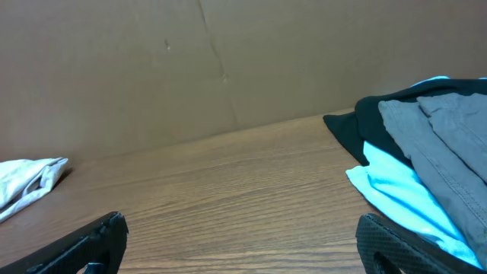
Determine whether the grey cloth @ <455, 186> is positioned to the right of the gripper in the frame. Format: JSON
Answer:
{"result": true}
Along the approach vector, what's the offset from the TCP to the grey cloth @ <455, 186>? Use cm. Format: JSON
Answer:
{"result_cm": 15.0}
